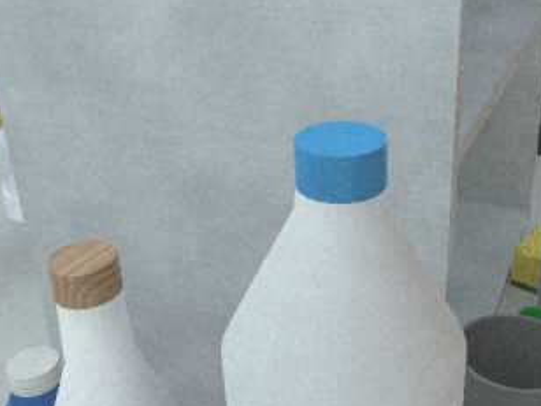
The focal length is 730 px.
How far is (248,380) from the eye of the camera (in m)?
0.24

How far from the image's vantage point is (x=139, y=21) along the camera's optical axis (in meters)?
0.42

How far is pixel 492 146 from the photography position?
0.78 m

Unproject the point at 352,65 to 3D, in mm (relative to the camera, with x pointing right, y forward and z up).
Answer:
(42, 368, 70)

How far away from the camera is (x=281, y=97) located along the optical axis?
39.5 centimetres

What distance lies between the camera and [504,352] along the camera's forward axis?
0.48 metres

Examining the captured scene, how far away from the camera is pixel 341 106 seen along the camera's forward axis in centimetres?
38.1

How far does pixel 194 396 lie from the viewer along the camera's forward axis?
0.54m

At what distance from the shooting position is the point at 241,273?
465 millimetres

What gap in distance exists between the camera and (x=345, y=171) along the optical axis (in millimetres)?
219
